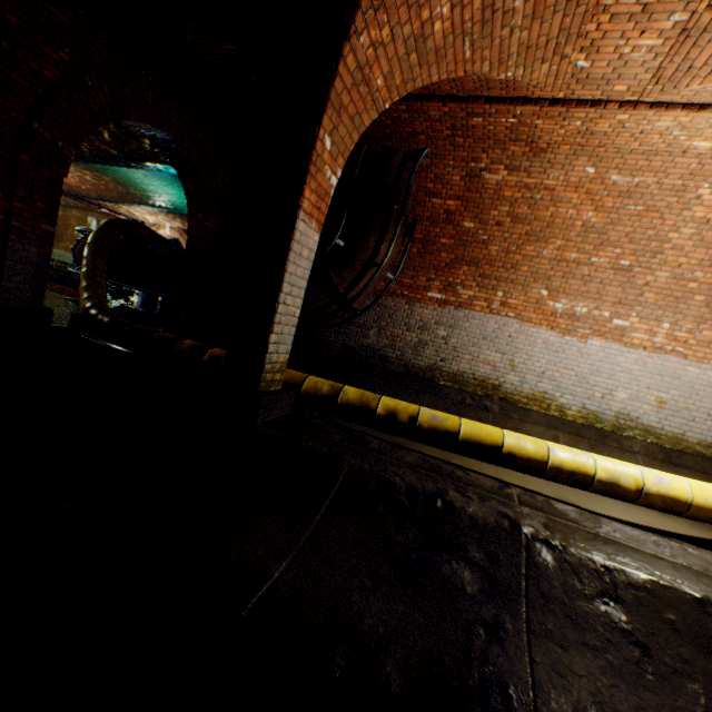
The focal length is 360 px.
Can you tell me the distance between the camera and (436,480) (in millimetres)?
2811

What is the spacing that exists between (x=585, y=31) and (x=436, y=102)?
1844 millimetres

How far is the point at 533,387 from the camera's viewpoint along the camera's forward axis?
7008mm

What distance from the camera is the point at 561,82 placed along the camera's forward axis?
419cm

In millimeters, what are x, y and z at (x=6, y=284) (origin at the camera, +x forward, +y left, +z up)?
(5102, 5014, 1028)

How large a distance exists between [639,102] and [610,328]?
3.69m

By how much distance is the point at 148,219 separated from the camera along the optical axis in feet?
73.0

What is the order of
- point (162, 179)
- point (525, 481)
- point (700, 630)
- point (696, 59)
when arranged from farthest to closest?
point (162, 179) → point (525, 481) → point (696, 59) → point (700, 630)

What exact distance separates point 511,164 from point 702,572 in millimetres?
5800

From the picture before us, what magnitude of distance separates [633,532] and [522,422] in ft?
14.0

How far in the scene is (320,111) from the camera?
287cm

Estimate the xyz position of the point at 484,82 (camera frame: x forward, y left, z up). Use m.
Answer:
(4.35, -1.57, 3.34)

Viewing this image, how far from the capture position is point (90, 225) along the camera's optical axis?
24.5 meters

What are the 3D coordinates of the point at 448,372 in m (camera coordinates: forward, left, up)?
(7.52, -1.96, -0.34)

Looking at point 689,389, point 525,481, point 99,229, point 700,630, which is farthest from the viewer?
point 99,229

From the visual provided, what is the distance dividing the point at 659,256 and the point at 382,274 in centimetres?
471

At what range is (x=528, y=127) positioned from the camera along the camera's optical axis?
4953 mm

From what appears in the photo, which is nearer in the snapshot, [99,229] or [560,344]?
[560,344]

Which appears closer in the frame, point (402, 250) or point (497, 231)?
point (497, 231)

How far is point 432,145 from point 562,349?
14.6 ft

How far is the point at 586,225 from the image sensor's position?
6.18 m

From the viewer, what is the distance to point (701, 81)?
362 cm

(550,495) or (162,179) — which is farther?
(162,179)
